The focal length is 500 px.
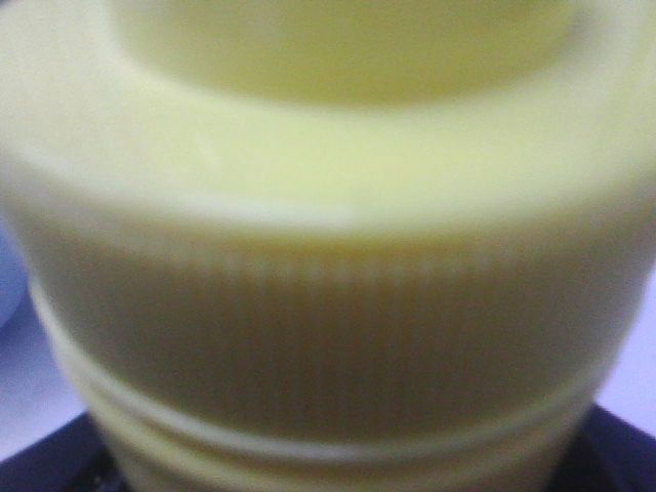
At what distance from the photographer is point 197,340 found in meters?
0.161

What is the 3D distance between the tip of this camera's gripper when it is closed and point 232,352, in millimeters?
45

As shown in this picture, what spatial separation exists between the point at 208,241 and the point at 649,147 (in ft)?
0.557

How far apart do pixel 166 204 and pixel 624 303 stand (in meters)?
0.181

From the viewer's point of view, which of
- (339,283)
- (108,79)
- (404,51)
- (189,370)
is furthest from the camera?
(404,51)

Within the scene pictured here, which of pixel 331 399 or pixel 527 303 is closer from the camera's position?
pixel 331 399

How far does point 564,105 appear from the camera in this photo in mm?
248

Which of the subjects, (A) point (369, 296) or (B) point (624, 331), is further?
(B) point (624, 331)

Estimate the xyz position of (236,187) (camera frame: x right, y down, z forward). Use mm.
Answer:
(-33, -18, 189)

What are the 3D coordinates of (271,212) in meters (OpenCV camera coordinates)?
(-0.018, -0.007, 0.172)

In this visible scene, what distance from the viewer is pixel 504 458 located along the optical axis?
97 mm

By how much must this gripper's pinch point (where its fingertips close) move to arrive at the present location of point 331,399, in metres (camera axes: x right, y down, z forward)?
(-0.001, 0.017, 0.033)

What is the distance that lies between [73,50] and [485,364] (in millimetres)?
208

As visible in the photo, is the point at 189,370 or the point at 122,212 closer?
the point at 189,370

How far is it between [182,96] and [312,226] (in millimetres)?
110

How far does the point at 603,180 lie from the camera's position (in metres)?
0.194

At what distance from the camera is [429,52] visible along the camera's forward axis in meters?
0.253

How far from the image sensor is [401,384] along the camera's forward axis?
0.513ft

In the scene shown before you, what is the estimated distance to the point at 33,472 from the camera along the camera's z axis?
6.7 centimetres

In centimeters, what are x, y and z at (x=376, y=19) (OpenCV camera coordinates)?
(2.6, -10.6, 25.2)

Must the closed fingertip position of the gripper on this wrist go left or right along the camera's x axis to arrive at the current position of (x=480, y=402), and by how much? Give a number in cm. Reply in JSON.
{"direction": "right", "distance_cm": 2.9}

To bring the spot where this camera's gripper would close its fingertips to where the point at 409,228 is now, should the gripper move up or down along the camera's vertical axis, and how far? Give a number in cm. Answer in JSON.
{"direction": "up", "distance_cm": 3.4}

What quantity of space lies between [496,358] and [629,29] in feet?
0.793

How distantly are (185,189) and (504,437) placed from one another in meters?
0.139

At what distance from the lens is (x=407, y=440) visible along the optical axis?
16.3 centimetres

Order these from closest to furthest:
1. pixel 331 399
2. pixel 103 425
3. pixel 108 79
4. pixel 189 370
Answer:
pixel 103 425 < pixel 189 370 < pixel 331 399 < pixel 108 79

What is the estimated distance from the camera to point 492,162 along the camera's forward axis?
0.651 ft
